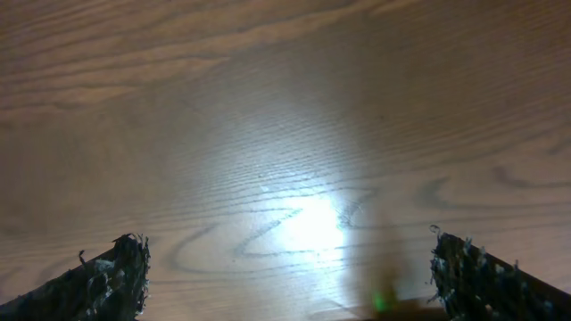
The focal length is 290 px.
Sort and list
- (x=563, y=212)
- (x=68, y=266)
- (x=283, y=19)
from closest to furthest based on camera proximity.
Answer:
1. (x=283, y=19)
2. (x=563, y=212)
3. (x=68, y=266)

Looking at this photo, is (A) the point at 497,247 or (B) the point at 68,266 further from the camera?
(B) the point at 68,266

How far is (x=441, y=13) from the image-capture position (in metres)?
0.259

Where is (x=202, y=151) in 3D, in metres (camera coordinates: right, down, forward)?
(-0.090, -0.009, 0.326)

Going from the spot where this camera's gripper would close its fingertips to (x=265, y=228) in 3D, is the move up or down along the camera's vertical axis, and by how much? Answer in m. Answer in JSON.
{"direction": "down", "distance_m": 0.050}

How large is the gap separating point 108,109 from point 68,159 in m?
0.089

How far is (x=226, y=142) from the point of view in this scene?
0.320 m

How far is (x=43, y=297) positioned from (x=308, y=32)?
0.270 meters

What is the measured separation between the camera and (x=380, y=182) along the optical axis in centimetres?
32.1

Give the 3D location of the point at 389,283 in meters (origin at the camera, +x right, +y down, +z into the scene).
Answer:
(0.136, 0.159, 0.368)

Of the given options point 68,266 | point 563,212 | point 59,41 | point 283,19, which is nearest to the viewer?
point 283,19

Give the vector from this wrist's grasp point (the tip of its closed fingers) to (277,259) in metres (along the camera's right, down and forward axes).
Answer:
(-0.007, 0.094, 0.275)

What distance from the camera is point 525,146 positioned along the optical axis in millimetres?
294

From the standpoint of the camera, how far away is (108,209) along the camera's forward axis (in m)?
0.364

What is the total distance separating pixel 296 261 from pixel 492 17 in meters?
0.328

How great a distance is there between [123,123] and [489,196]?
1.357 ft

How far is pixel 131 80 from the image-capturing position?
0.304 meters

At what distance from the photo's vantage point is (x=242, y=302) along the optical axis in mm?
401

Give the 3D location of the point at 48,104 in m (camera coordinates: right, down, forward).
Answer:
(-0.262, -0.061, 0.321)

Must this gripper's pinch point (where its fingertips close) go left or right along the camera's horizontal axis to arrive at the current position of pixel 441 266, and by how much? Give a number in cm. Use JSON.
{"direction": "right", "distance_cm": 4.6}

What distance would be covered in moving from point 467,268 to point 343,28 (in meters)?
0.247

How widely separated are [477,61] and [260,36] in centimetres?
20.7

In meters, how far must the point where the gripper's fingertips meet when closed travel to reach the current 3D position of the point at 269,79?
0.229

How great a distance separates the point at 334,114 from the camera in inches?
11.79

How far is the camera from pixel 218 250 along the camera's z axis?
14.67 inches

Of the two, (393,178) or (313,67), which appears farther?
(393,178)
